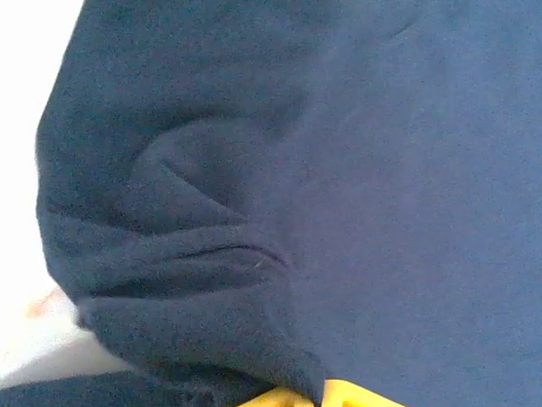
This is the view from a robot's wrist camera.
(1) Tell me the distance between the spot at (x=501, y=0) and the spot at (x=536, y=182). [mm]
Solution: Straight line: 113 mm.
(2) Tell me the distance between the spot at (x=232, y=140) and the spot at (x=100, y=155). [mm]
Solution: Straight line: 47 mm.
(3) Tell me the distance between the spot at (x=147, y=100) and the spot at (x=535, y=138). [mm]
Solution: Straight line: 234 mm.
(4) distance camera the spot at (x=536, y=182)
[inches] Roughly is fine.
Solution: The depth is 11 in.
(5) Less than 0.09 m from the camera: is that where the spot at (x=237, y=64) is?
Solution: no
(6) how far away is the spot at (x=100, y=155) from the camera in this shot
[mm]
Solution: It's about 157 mm away.
